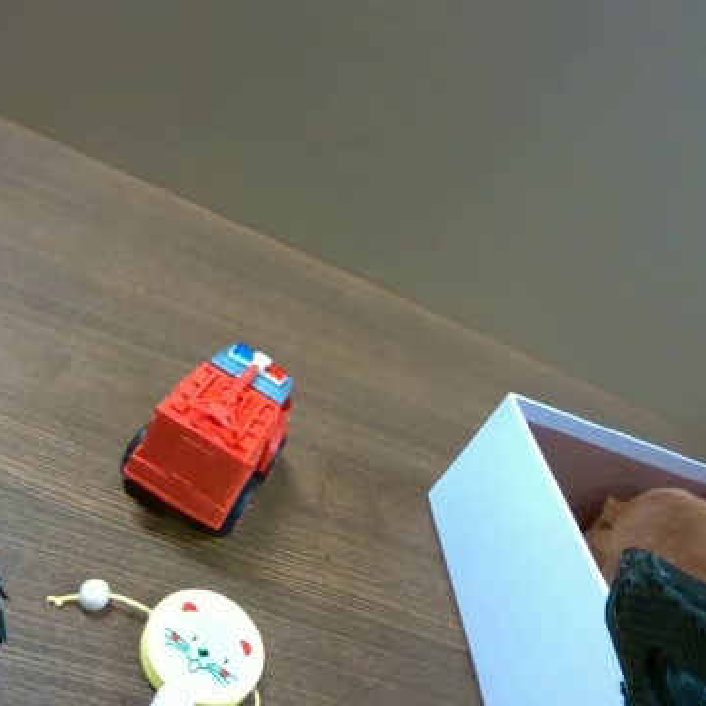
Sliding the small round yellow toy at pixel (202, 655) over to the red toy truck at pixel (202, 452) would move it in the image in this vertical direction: up.
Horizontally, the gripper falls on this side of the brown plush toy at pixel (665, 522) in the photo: left
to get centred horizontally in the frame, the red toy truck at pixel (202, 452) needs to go right.
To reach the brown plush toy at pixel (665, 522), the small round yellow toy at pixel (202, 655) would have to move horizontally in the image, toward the right.
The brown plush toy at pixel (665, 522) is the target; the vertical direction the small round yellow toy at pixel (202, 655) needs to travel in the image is up.
